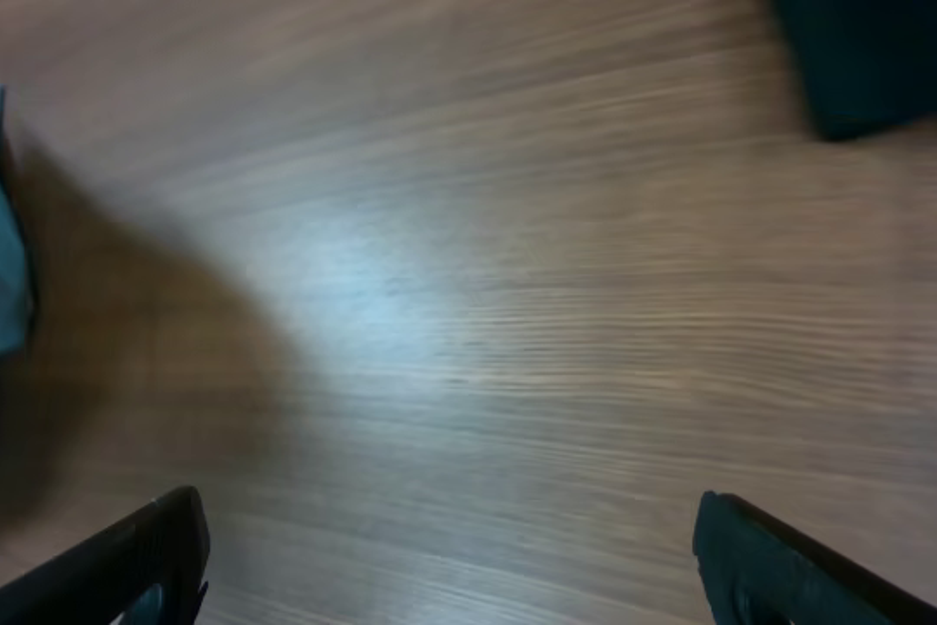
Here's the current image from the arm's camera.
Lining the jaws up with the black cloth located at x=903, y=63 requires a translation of 15 cm to the right and 7 cm up.
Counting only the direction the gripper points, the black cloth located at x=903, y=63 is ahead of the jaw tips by 14 cm.
